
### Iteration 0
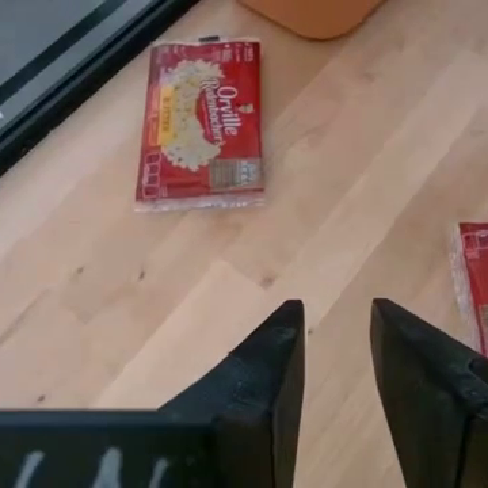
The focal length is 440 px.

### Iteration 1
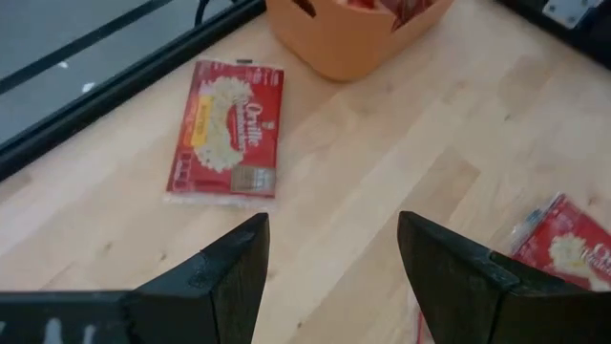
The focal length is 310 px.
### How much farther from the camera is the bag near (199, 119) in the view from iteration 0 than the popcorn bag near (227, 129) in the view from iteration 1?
0.050 m

